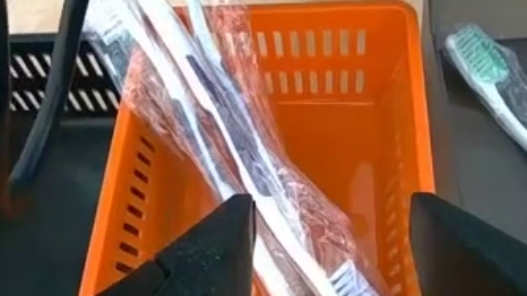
shift to point the jaws at the orange basket near (338,48) - right: 0.5 in / up: 0.4 in
forward gap from fingertips along the approach axis to the orange basket near (338,48) - 4.6 in
